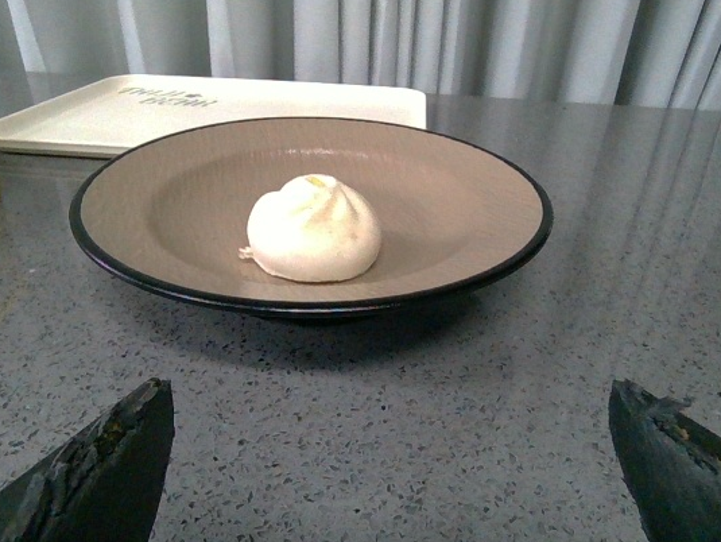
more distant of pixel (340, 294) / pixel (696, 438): Pixel (340, 294).
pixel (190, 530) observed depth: 15.3 cm.
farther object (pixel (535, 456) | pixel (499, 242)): Pixel (499, 242).
